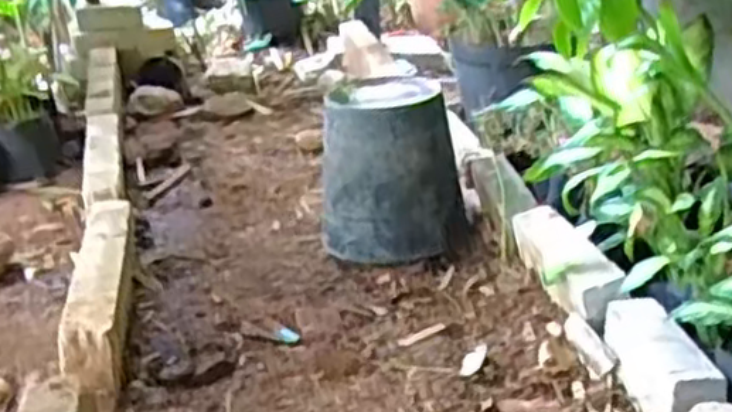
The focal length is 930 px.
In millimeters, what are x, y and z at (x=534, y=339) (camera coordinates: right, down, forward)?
(289, 228, 1569)

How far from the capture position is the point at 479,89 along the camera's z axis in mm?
2797

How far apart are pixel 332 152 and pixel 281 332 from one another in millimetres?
431

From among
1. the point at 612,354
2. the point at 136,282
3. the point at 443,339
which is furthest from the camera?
the point at 136,282

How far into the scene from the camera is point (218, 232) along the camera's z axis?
2.173m

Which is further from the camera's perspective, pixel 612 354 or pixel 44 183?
pixel 44 183

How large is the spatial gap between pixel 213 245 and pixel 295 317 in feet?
1.415

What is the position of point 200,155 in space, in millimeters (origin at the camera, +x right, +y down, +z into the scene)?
(-458, -137, 2650)

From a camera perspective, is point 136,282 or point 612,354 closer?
point 612,354

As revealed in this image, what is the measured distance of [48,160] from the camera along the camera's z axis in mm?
2667

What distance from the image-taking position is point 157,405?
57.92 inches

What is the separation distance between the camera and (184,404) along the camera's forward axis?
1474 millimetres

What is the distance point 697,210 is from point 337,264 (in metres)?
0.859

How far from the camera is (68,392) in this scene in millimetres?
1230

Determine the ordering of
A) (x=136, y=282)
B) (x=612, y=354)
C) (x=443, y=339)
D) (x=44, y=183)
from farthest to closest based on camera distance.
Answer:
(x=44, y=183)
(x=136, y=282)
(x=443, y=339)
(x=612, y=354)

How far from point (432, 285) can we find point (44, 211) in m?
1.095

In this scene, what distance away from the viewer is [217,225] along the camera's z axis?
86.98 inches

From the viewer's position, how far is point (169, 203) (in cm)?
235.7

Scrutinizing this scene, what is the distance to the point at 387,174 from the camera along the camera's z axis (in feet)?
6.154

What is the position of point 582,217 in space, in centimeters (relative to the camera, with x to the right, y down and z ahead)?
(40.1, 2.2, 170.8)

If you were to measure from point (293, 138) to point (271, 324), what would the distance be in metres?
1.127

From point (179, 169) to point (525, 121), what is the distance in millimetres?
938
